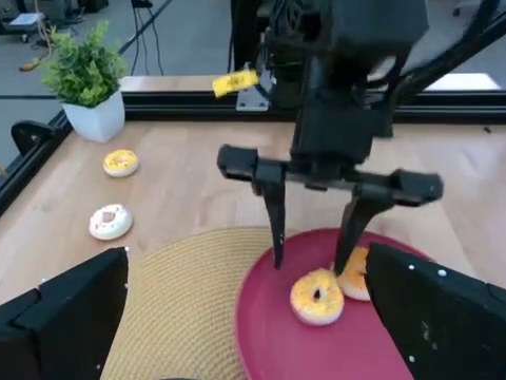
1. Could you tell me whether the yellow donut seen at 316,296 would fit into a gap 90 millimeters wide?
Yes
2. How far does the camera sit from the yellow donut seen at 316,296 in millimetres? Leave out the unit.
292
